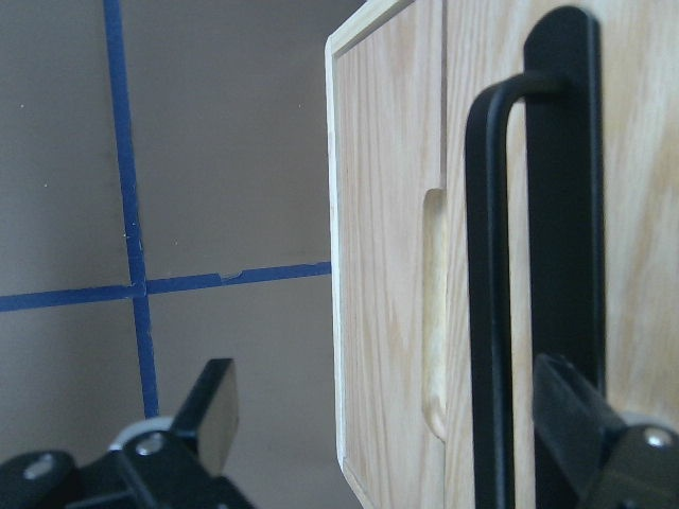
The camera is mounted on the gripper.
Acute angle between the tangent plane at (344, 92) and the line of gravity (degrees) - 2 degrees
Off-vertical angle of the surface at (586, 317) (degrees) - 7 degrees
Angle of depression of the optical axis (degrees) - 70 degrees
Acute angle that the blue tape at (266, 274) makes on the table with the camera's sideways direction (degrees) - 3 degrees
